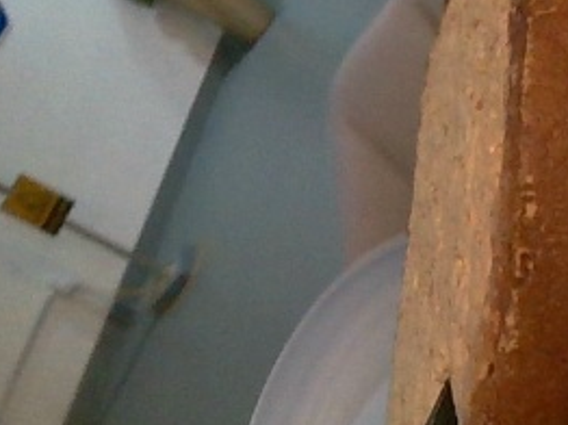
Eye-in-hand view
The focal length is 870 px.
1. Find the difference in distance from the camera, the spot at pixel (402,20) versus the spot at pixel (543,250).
82.1 cm.
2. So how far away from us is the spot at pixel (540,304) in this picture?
6.9 cm.
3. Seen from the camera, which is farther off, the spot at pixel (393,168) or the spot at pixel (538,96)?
The spot at pixel (393,168).
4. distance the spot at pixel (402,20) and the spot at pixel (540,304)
85.3 cm.
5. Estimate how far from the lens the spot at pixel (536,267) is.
6.9 cm.
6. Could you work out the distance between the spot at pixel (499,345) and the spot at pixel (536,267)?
0.7 cm.
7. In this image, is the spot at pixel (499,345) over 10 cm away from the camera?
No.
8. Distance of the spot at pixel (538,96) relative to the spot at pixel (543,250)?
1.3 cm.
